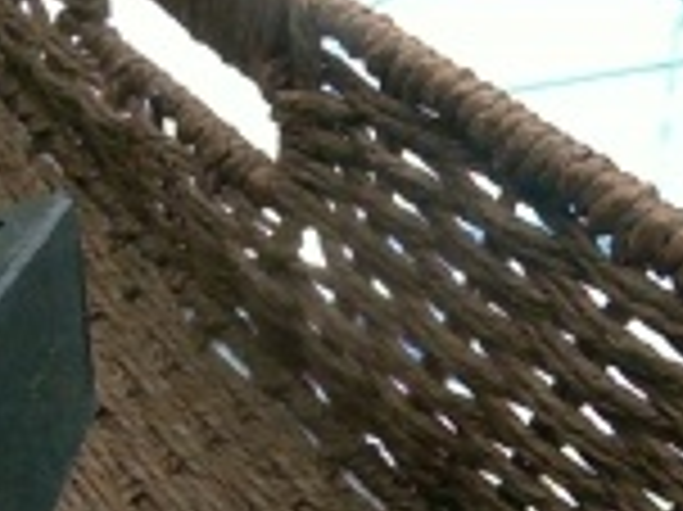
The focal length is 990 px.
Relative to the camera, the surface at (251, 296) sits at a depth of 249mm.
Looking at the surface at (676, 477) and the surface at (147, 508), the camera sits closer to the surface at (676, 477).
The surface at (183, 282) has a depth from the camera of 280mm.
